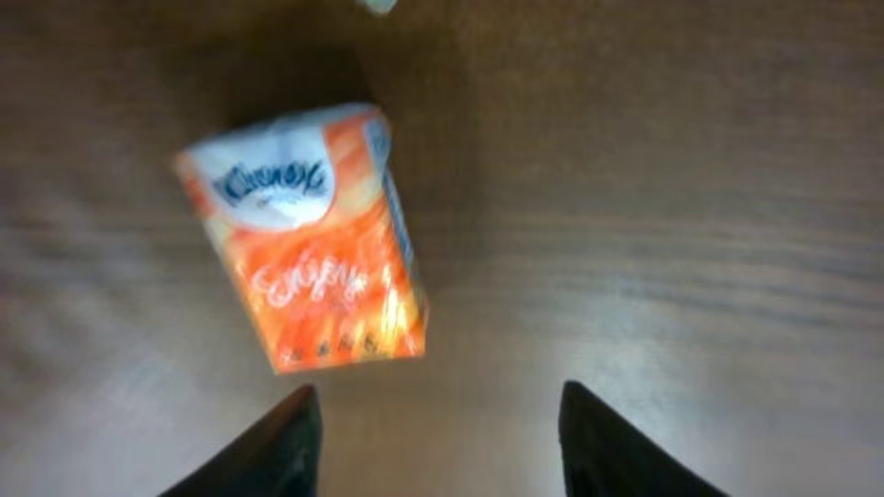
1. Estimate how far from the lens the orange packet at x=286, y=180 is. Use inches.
4.4 inches.
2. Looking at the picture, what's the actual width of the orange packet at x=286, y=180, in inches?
2.0 inches.
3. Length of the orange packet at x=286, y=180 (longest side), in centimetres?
7.3 centimetres.
